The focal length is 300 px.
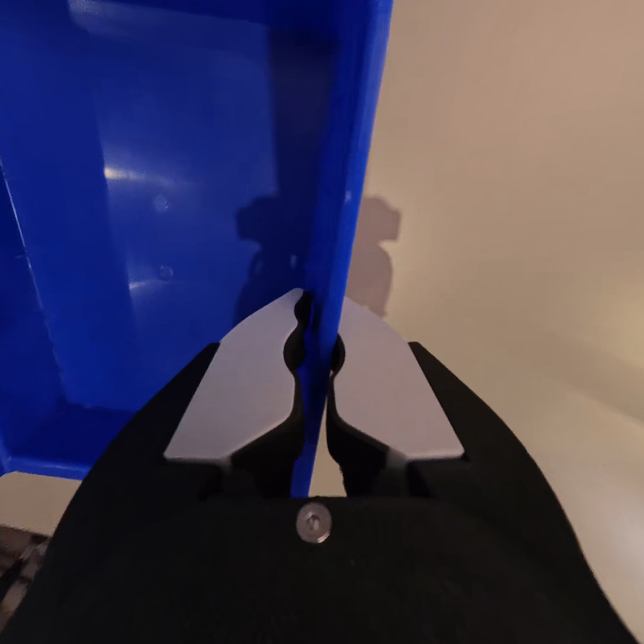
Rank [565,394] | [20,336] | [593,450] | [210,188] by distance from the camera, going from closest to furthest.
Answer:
1. [210,188]
2. [20,336]
3. [565,394]
4. [593,450]

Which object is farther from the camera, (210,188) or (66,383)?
(66,383)

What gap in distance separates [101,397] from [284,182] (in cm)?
21.6

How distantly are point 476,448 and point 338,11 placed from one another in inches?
6.41

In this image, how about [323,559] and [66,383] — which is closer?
[323,559]

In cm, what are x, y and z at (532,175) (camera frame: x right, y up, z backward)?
(11.4, 8.0, -16.2)

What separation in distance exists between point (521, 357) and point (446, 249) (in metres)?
0.098

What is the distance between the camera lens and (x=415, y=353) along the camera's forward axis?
9.3 centimetres

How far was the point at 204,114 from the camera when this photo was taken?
0.502 ft

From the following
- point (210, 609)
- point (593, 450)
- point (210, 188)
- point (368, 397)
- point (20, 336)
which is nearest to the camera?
point (210, 609)

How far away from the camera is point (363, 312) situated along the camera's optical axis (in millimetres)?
112

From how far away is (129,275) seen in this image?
0.194 meters

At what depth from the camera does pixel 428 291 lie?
19.5cm

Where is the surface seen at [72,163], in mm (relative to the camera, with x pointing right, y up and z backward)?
(-139, 89, -165)

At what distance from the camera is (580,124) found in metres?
0.150

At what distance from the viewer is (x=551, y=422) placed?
0.782ft

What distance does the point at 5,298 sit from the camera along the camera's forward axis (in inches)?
7.24

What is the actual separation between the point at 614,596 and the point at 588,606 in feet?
1.576

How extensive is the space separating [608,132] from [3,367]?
1.213 ft

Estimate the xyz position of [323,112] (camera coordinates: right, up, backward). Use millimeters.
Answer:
(1, 108, -150)

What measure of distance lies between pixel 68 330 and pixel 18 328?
2.5 cm

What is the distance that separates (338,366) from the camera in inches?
4.05
